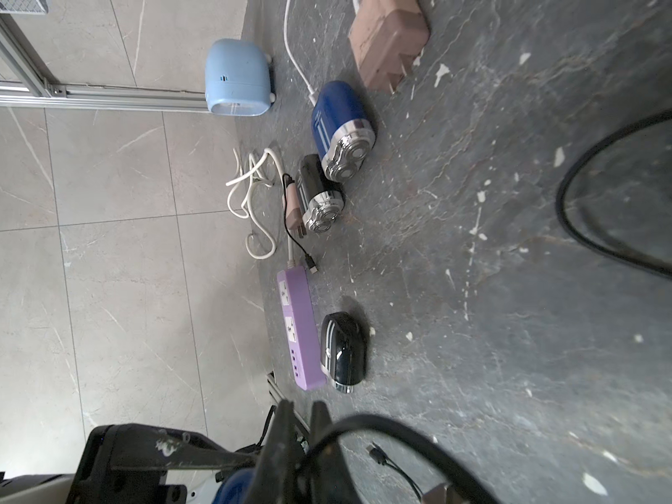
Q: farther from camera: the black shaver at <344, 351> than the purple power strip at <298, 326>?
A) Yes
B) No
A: B
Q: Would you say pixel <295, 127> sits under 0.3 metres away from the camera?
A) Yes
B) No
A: B
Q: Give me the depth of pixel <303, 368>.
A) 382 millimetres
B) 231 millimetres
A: A
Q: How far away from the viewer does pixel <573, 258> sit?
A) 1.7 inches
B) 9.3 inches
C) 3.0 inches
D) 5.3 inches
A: D
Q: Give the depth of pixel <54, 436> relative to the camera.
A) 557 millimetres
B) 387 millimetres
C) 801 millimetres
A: A
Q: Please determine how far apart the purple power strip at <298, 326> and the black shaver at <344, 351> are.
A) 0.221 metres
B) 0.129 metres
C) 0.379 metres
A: B
